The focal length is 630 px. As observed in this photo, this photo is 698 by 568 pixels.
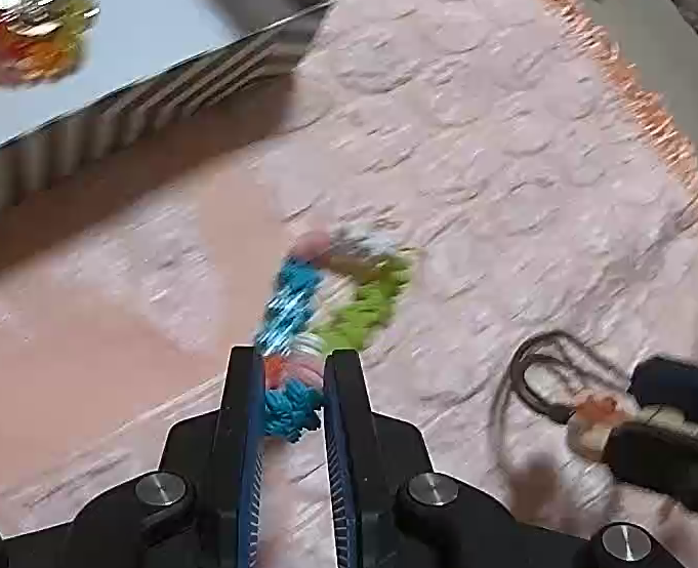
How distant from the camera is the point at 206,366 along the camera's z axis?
172 mm

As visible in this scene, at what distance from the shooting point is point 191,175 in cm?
18.9

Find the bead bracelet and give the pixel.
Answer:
(339, 299)

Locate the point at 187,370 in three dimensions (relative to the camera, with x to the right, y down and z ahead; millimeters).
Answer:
(-44, 24, 169)

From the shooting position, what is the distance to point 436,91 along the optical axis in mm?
241

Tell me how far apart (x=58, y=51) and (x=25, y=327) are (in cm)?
9.0

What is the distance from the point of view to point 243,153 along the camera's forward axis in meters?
0.20

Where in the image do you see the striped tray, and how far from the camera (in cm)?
(52,156), 15.2 cm

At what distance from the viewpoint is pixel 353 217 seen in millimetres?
206

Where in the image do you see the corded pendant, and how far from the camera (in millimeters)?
(590, 417), 169 millimeters

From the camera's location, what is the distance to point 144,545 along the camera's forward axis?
7.2 centimetres

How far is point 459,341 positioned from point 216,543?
14.1 centimetres

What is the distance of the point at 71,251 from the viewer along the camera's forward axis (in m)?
0.17

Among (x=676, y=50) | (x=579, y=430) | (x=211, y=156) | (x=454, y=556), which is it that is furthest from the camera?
(x=676, y=50)

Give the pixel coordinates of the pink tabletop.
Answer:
(503, 84)

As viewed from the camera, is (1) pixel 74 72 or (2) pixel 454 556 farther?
(1) pixel 74 72

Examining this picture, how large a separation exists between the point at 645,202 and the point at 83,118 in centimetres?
24.1

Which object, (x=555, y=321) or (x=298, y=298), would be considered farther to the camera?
(x=555, y=321)

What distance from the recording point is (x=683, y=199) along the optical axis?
0.28 meters

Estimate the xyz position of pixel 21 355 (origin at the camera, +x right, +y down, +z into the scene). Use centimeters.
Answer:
(-8.7, 2.1, 15.2)

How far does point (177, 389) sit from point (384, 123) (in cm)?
12.2
